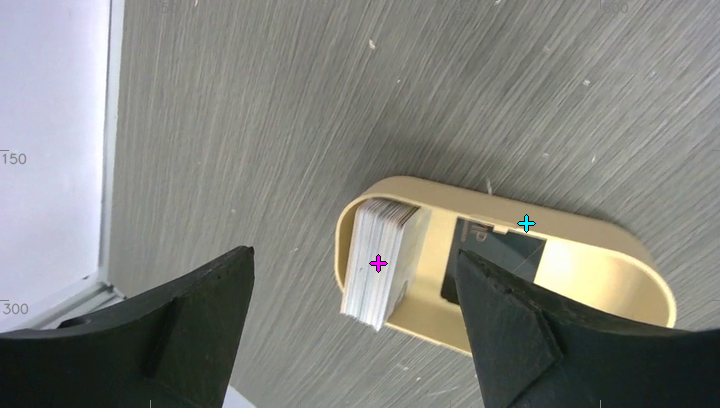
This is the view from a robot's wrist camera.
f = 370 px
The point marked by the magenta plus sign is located 0.077m from the end effector's fingertips.
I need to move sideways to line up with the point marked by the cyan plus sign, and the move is 0.093m to the right.
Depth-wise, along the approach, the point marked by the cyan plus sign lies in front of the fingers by 0.038m.
